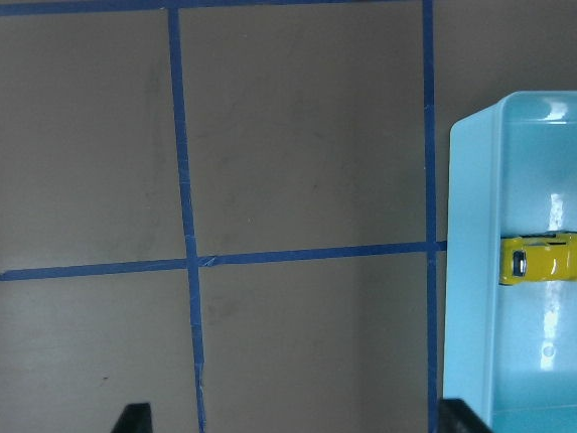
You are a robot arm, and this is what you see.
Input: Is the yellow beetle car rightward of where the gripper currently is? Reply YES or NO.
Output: YES
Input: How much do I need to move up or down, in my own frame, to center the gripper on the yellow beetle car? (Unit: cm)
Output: Up 1.2 cm
